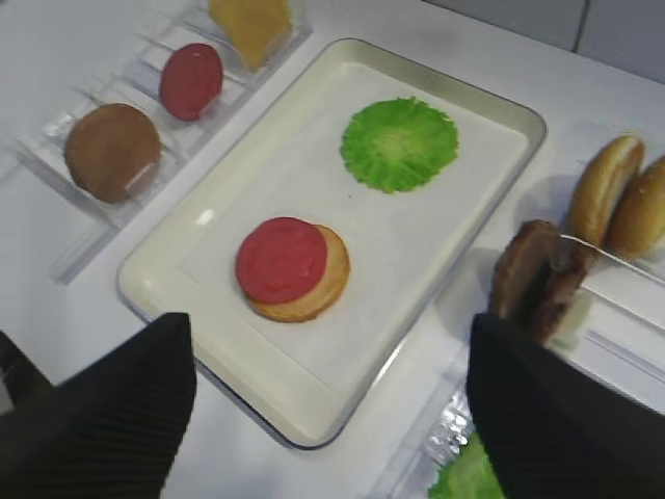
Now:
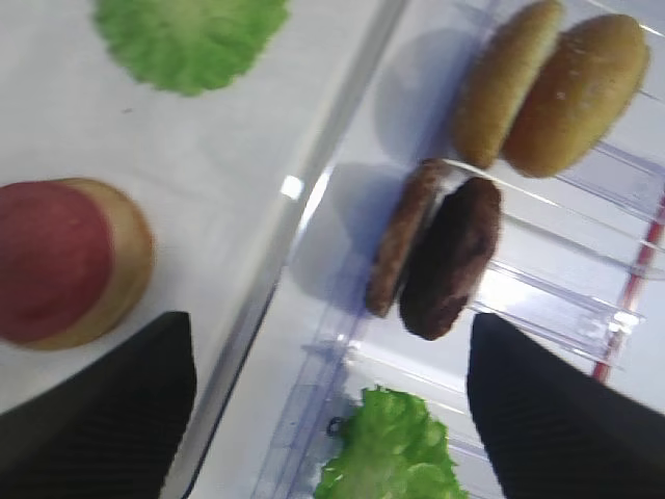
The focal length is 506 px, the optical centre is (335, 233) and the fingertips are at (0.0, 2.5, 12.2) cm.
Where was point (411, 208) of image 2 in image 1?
[523, 235]
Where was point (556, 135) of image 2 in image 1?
[640, 215]
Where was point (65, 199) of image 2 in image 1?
[307, 229]
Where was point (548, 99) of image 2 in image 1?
[634, 194]
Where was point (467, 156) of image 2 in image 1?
[575, 234]
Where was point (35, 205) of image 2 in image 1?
[289, 230]
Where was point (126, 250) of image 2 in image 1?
[334, 267]
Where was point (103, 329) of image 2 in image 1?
[308, 313]
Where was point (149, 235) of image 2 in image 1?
[348, 266]
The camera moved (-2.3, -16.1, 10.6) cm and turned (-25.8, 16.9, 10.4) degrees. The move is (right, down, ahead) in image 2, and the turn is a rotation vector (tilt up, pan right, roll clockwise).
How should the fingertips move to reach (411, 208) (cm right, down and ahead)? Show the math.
Match in image 1: (523, 235)
Lens distortion: small
Without the rotation = (523, 235) rotated by (25.8, -16.9, -10.4) degrees = (352, -25)
Shift in y = -25 - 208 = -233 px
Pixels from centre = -25 - 233 = -258 px
Depth = (focal length · move down - pixels from centre · move ahead) / shift = (506 · (-16.1) - (-258) · 10.6) / (-233) = (-8146.6 - (-2734.8)) / (-233) = -5411.8 / (-233) = 23.2 cm
Right of the camera = (x - centre x) · depth / focal length = (411 - 335) · 23.2 / 506 = 3.5 cm
Down from the camera = (y - centre y) · depth / focal length = (208 - 233) · 23.2 / 506 = -1.1 cm
Offset = (right, down, depth) - fingertips = (3.5, -1.1, 23.2) - (0.0, 2.5, 12.2) = (3.5, -3.6, 11.0) cm
Between the fingers? no
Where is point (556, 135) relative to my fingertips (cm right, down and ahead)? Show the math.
Match in image 1: (640, 215)
Lens distortion: small
Without the rotation = (640, 215) rotated by (25.8, -16.9, -10.4) degrees = (460, -61)
Shift in y = -61 - 135 = -196 px
Pixels from centre = -61 - 233 = -294 px
Depth = (focal length · move down - pixels from centre · move ahead) / shift = (506 · (-16.1) - (-294) · 10.6) / (-196) = (-8146.6 - (-3116.4)) / (-196) = -5030.2 / (-196) = 25.7 cm
Right of the camera = (x - centre x) · depth / focal length = (556 - 335) · 25.7 / 506 = 11.2 cm
Down from the camera = (y - centre y) · depth / focal length = (135 - 233) · 25.7 / 506 = -5.0 cm
Offset = (right, down, depth) - fingertips = (11.2, -5.0, 25.7) - (0.0, 2.5, 12.2) = (11.2, -7.5, 13.5) cm
Between the fingers? no
